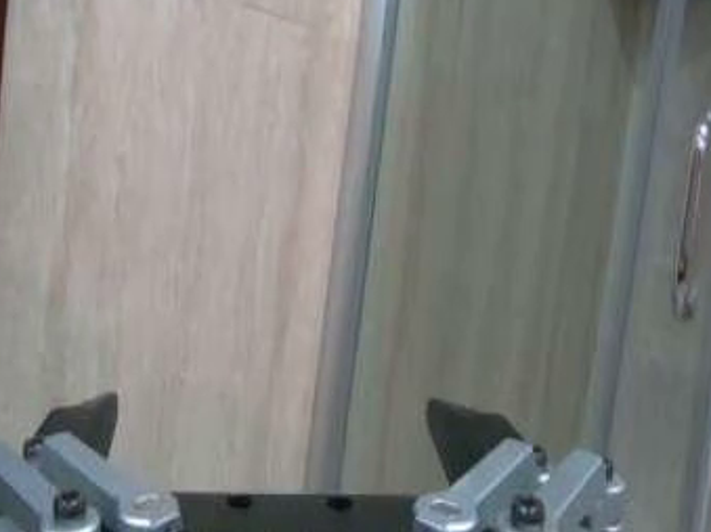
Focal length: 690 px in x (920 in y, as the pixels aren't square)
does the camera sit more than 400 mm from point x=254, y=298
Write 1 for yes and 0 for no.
1
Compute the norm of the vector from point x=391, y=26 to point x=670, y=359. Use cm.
46.2
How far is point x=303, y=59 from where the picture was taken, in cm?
91.1
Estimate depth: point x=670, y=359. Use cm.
76.1
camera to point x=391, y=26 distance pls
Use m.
0.960
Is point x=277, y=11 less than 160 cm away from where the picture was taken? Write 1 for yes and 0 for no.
1
